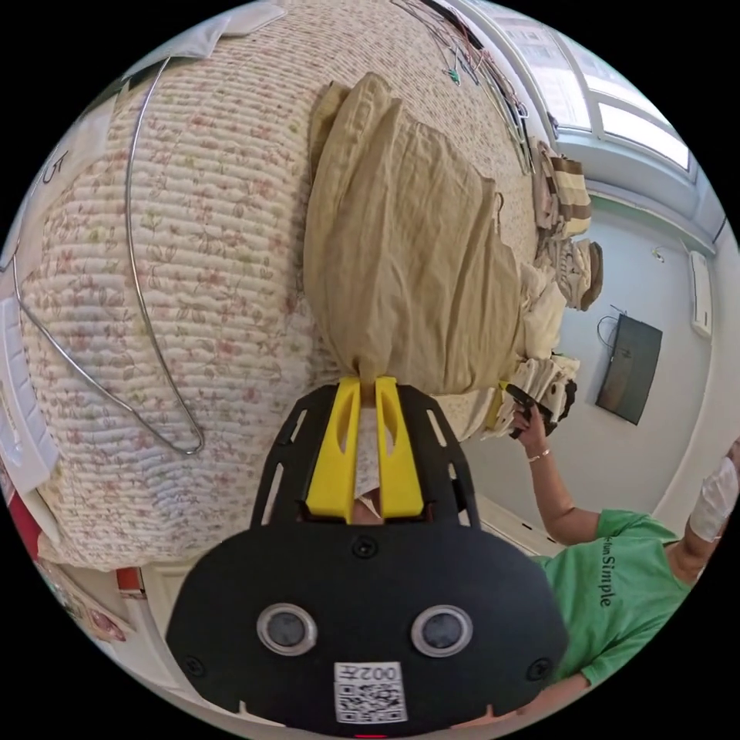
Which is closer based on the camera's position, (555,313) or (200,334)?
(200,334)

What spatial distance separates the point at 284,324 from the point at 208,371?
0.068m

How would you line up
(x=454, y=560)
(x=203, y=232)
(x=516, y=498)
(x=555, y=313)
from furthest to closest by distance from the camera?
(x=516, y=498)
(x=555, y=313)
(x=203, y=232)
(x=454, y=560)

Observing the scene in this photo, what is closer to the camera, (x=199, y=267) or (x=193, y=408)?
(x=199, y=267)

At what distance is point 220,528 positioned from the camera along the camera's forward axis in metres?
0.160

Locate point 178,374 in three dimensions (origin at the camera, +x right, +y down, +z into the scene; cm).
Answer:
(-13.5, -0.2, 11.4)

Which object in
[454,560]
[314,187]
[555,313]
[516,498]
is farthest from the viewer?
[516,498]

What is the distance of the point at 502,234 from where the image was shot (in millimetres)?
401

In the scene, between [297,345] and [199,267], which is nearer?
[199,267]

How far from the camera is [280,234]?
129mm

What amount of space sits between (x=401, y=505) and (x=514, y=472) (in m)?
2.776

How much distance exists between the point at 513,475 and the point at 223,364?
111.82 inches

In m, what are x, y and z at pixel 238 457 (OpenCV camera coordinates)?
(-0.114, 0.067, 0.156)

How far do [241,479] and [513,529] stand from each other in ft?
9.779

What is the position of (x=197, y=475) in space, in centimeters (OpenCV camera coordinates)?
(-15.1, 8.5, 13.8)

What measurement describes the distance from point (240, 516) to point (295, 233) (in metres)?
0.268

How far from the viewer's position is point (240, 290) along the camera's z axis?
0.412ft

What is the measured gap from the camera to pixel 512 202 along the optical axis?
1.291ft

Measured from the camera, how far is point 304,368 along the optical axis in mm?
171

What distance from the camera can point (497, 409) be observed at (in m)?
0.728

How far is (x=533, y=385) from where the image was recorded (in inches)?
25.15

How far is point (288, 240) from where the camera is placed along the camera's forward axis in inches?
5.32

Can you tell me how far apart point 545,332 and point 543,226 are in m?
0.437
